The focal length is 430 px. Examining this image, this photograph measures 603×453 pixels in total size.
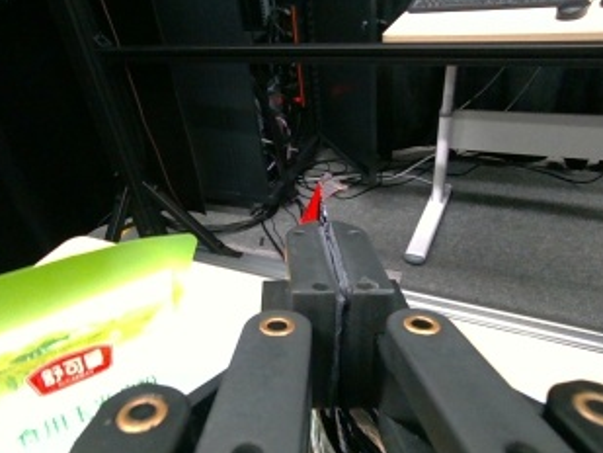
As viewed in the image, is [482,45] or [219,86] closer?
[482,45]

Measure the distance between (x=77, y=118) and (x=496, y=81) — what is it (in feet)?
4.93

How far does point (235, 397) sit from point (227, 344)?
36.5cm

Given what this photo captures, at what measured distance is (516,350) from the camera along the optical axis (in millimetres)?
386

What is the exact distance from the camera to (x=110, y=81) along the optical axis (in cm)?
122.6

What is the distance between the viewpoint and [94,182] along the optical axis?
1417mm

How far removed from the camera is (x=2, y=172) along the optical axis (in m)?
1.14

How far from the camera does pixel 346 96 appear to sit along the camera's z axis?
1.71 m

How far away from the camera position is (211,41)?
134.0cm

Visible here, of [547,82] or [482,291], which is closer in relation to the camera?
[482,291]

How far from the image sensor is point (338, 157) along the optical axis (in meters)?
2.12

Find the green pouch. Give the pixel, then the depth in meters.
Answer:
(41, 352), 0.203 meters

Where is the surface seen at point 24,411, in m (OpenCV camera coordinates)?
(-0.138, 0.092, 0.205)

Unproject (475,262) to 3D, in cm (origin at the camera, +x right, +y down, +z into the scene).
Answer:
(57.8, 12.0, 143.1)

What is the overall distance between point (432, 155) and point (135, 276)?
184.9 cm

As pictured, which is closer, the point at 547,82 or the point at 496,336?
the point at 496,336

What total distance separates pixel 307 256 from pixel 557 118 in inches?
64.22

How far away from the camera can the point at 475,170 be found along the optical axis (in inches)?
75.31
